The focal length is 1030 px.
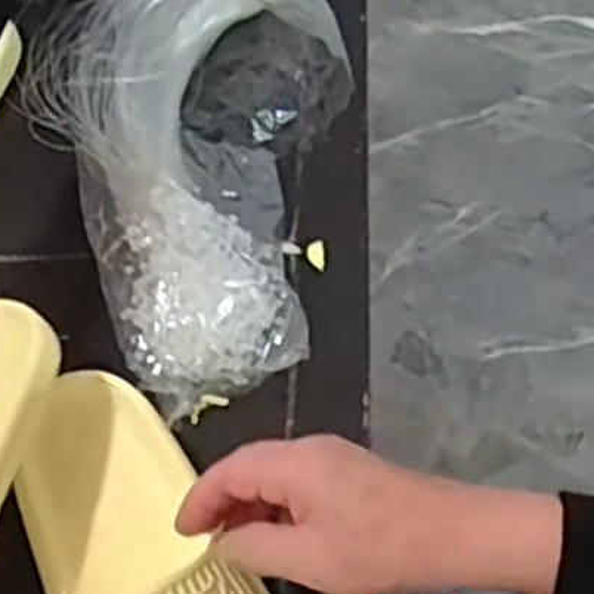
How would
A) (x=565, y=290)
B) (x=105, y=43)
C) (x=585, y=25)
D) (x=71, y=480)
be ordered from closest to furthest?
(x=71, y=480) < (x=105, y=43) < (x=565, y=290) < (x=585, y=25)

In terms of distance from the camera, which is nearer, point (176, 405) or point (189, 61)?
point (176, 405)

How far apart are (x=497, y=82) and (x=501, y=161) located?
16.4 cm

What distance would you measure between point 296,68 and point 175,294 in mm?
191

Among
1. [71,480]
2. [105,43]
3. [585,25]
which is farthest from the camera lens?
[585,25]

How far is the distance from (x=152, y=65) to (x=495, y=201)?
1182 mm

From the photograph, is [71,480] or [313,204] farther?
[313,204]

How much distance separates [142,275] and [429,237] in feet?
3.956

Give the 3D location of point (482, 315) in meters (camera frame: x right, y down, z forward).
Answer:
(0.288, 0.030, 1.633)

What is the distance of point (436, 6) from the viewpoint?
2.029 metres

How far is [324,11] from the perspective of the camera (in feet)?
2.124

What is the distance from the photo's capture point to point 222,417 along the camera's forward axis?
0.570 metres

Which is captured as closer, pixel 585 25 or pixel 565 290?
pixel 565 290

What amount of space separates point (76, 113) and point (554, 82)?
4.634 feet

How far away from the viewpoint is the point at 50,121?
0.644 meters

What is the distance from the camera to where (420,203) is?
5.825 ft

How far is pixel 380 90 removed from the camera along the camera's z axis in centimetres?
183.8

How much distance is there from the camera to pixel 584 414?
1.605m

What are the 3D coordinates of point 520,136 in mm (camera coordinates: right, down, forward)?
(381, -272, 1816)

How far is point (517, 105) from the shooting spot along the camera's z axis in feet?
6.096

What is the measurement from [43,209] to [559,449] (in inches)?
41.84

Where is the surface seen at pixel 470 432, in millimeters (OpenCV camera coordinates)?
(254, 199, 1519)

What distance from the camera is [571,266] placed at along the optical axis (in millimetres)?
1689
